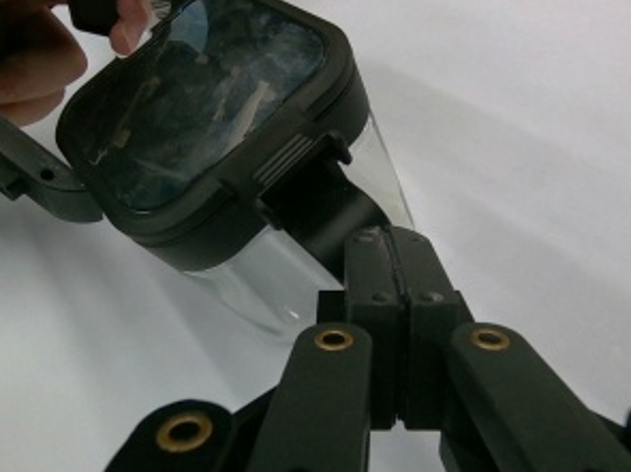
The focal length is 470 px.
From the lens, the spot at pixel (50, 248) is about 26.2 cm away.
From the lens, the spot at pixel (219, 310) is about 19.7 cm away.
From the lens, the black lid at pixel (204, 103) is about 12.3 cm away.
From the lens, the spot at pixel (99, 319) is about 22.0 cm away.
